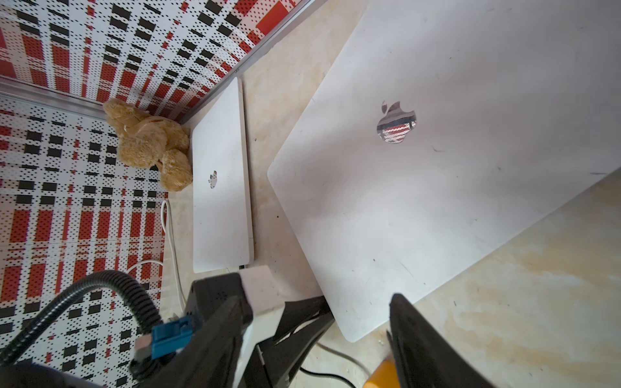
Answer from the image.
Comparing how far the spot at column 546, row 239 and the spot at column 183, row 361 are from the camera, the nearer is the spot at column 183, row 361.
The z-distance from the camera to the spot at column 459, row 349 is 153 mm.
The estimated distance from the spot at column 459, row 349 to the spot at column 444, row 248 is 67 mm.
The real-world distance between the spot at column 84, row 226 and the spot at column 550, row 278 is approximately 866 mm.
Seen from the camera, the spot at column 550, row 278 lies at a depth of 127 mm.
